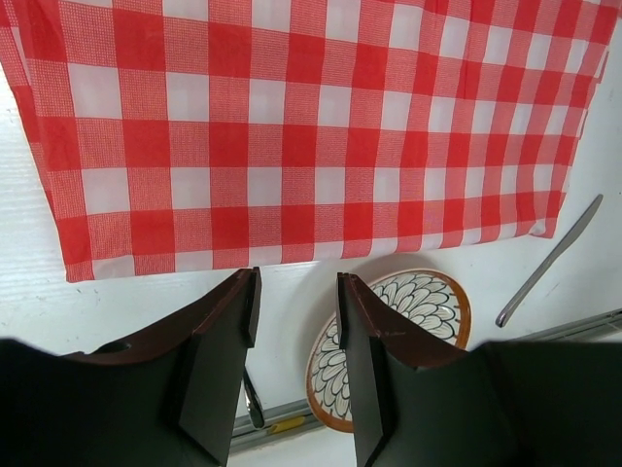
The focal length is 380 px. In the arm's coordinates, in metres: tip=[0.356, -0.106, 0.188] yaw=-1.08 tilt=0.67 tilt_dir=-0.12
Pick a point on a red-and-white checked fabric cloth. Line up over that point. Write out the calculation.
Red-and-white checked fabric cloth: at (206, 133)
Going straight down, the gripper lands at: (214, 189)
Error right in the picture ≈ -0.002 m
Error up in the picture ≈ 0.042 m
Picture right, in the arm's axes = (cos(yaw), sin(yaw)) = (cos(-1.08), sin(-1.08)) = (0.471, -0.882)
Picture up, in the arm's axes = (-sin(yaw), cos(yaw)) = (0.882, 0.471)
Move = error right × picture right + error up × picture up = -0.002 × (0.471, -0.882) + 0.042 × (0.882, 0.471) = (0.036, 0.022) m
Target = tip + move = (0.356, -0.106) + (0.036, 0.022) = (0.392, -0.084) m
Distance to move = √(0.036² + 0.022²) = 0.042 m
Lined up to begin with (within 0.02 m)? 0.042 ≥ 0.02, so no
